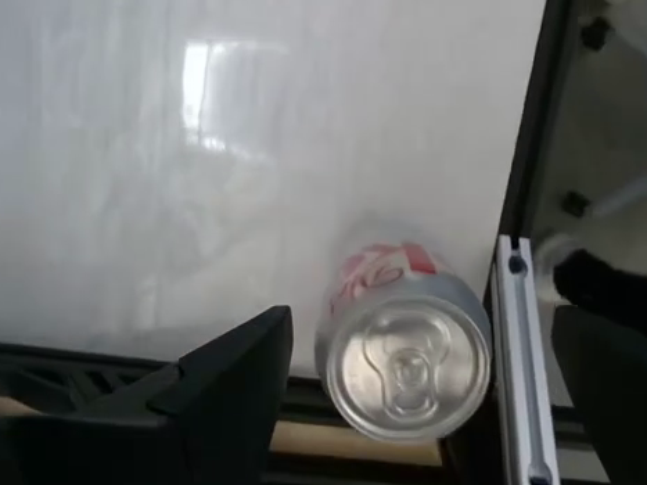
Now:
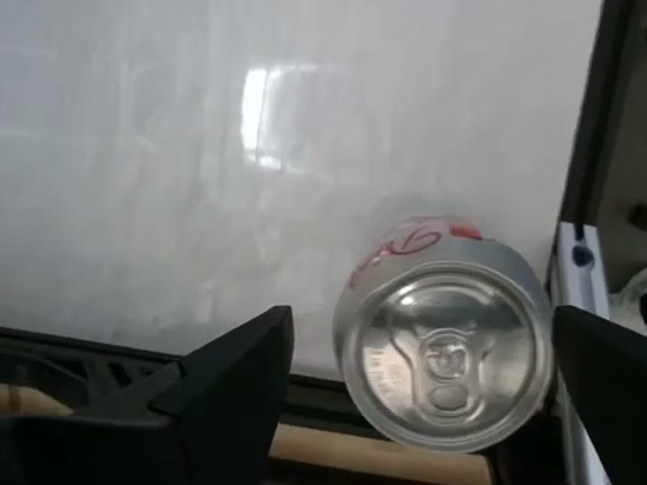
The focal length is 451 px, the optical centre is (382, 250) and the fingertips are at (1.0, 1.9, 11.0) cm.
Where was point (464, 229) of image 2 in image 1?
[421, 263]
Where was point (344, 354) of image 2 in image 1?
[327, 367]
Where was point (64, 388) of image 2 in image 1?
[41, 397]
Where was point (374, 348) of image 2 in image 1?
[352, 363]
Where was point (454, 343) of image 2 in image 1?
[415, 358]
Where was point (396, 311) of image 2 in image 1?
[369, 333]
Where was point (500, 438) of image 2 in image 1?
[451, 430]
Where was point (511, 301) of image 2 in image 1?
[460, 325]
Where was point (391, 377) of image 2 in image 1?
[365, 385]
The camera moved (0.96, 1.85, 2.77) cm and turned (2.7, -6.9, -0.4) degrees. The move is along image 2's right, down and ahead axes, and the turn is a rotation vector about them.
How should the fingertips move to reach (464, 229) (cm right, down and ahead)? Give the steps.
Match in image 1: (421, 263)
Lens distortion: small
Corrected for the turn = (421, 263) rotated by (-2.7, 6.9, 0.4) degrees = (477, 285)
Parallax in y = 285 - 229 = 56 px
Pixels from centre = 285 - 250 = 35 px
Depth = (focal length × move down - pixels from centre × move ahead) / parallax = (451 × 1.85 - 35 × 2.77) / 56 = (834.35 - 96.95) / 56 = 737.4 / 56 = 13.2 cm
Right of the camera = (x - centre x) × depth / focal length = (464 - 382) × 13.2 / 451 = 2.4 cm
Down from the camera = (y - centre y) × depth / focal length = (229 - 250) × 13.2 / 451 = -0.6 cm
From the fingertips = (right, down, depth) - fingertips = (2.4, -0.6, 13.2) - (1.0, 1.9, 11.0) = (1.4, -2.5, 2.2) cm
If I closed now, would that point be between the fingertips? no
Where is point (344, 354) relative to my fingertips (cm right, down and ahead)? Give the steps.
Match in image 1: (327, 367)
Lens distortion: small
Corrected for the turn = (327, 367) rotated by (-2.7, 6.9, 0.4) degrees = (380, 389)
Parallax in x = 380 - 344 = 36 px
Pixels from centre = 380 - 382 = -2 px
Depth = (focal length × move right - pixels from centre × move ahead) / parallax = (451 × 0.96 - (-2) × 2.77) / 36 = (432.96 - (-5.54)) / 36 = 438.5 / 36 = 12.2 cm
Right of the camera = (x - centre x) × depth / focal length = (344 - 382) × 12.2 / 451 = -1.0 cm
Down from the camera = (y - centre y) × depth / focal length = (354 - 250) × 12.2 / 451 = 2.8 cm
From the fingertips = (right, down, depth) - fingertips = (-1.0, 2.8, 12.2) - (1.0, 1.9, 11.0) = (-2.0, 0.9, 1.2) cm
If I closed now, would that point be between the fingertips? maybe
